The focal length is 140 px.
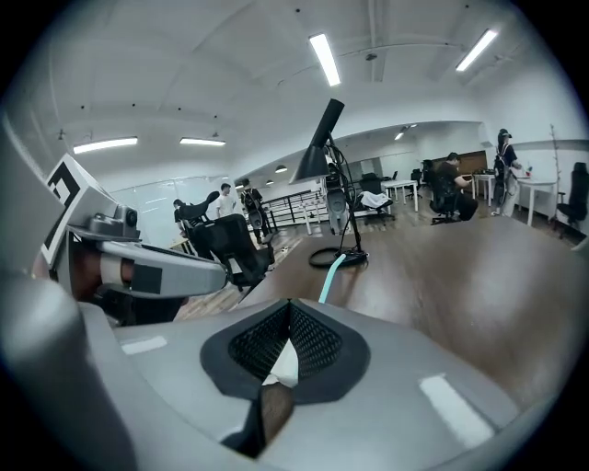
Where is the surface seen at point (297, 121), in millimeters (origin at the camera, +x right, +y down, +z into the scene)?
(128, -3017, 3234)

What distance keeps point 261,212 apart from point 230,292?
80.88 inches

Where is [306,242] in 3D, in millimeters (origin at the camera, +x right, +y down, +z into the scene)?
(73, 55, 726)

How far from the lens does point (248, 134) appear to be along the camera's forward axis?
3844mm

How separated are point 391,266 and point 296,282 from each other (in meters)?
0.289

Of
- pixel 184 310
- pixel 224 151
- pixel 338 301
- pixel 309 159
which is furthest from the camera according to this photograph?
pixel 224 151

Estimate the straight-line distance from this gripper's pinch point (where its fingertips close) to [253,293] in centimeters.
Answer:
35.0

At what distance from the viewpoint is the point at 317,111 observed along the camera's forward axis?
2927 mm

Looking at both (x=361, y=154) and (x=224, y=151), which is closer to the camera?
(x=361, y=154)

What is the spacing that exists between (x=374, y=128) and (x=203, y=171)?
16.507ft

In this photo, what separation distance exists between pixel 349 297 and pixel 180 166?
16.169 feet

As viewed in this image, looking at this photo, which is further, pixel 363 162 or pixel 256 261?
pixel 363 162

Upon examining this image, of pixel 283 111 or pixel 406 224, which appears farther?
pixel 283 111

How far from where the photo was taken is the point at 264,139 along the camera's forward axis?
149.03 inches

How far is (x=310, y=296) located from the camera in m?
0.339

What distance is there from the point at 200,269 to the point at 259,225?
10.974 feet

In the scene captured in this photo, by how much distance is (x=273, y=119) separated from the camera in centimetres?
336.4

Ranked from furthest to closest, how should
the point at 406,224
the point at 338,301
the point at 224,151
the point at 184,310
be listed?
the point at 224,151, the point at 406,224, the point at 184,310, the point at 338,301

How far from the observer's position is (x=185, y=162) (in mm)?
3309

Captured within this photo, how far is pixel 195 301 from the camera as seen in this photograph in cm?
160.8

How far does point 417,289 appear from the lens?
24.3 centimetres

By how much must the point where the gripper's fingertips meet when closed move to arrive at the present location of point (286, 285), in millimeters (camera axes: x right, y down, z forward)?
(-13, 113, 306)

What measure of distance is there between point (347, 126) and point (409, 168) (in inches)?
95.75

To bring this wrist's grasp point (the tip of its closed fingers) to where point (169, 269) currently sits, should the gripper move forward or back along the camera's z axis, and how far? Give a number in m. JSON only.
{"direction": "back", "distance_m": 0.033}

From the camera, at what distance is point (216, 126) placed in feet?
10.690

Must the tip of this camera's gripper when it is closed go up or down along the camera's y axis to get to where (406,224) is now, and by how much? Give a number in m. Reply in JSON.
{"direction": "up", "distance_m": 0.184}

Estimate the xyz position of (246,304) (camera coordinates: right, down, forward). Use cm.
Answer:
(-13.5, 20.8, 36.4)
